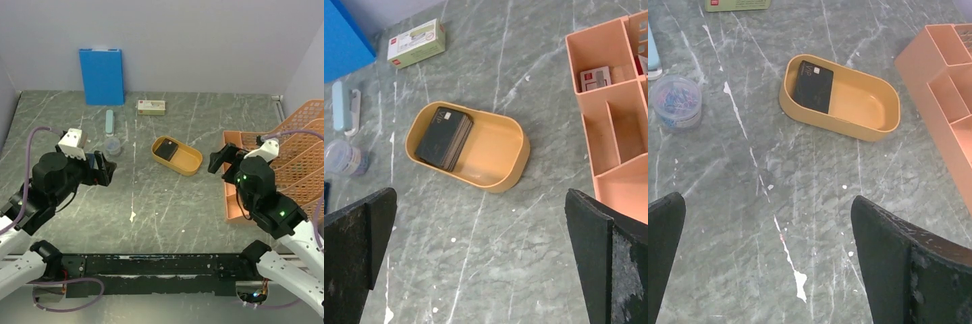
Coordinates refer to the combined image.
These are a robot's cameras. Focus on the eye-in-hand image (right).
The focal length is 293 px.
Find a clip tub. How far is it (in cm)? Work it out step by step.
Pixel: (675, 101)
Endpoints: (676, 75), (676, 129)
Size in pixels = 129 - 75 = 54 px
Actual size ≈ 6.7 cm
Depth = focal length × actual size / size in pixels = 293 × 6.7 / 54 = 36.4 cm
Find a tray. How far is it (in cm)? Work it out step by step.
Pixel: (871, 108)
Endpoints: (782, 81), (899, 116)
Size in pixels = √((899 - 782)² + (116 - 81)²) = 122 px
Actual size ≈ 19.3 cm
Depth = focal length × actual size / size in pixels = 293 × 19.3 / 122 = 46.4 cm
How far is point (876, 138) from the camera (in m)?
0.452
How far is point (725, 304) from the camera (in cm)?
33.5
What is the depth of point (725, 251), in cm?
35.6
